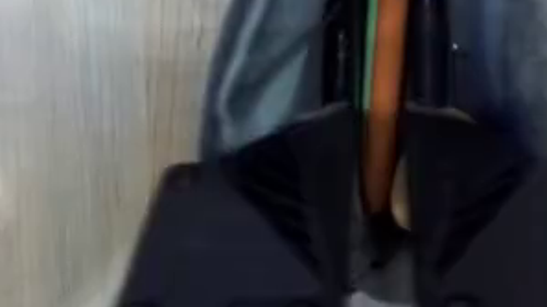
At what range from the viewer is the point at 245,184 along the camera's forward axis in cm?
15.7

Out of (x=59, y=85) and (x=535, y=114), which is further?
(x=59, y=85)

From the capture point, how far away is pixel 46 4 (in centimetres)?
27.8

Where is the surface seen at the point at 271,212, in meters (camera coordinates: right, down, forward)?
(0.000, 0.012, 0.146)

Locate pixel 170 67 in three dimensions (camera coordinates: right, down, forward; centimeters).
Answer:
(-3.9, -3.4, 26.8)

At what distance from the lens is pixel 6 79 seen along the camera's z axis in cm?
28.5

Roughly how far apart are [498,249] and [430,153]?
0.042 m

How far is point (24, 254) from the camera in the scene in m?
0.290

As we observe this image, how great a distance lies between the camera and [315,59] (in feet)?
0.658

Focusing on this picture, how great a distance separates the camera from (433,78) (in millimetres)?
203

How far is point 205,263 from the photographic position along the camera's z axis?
132 mm

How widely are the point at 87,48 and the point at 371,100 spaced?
12.6 cm

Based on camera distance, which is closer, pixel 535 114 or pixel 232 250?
pixel 232 250

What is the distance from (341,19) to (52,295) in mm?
167

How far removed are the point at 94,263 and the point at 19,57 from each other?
87 millimetres

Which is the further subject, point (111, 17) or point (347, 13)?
point (111, 17)

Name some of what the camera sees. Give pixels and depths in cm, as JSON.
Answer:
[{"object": "orange pen", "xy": [389, 13], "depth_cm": 20.1}]

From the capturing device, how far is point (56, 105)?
281 millimetres
